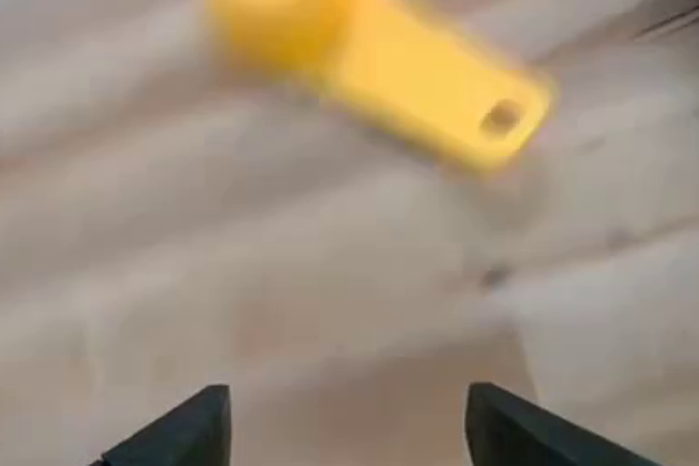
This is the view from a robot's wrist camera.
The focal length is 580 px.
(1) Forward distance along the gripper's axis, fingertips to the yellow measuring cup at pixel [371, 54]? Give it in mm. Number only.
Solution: 118
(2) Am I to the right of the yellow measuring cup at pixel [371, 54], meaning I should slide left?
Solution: no
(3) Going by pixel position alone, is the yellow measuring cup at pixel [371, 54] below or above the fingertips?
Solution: above
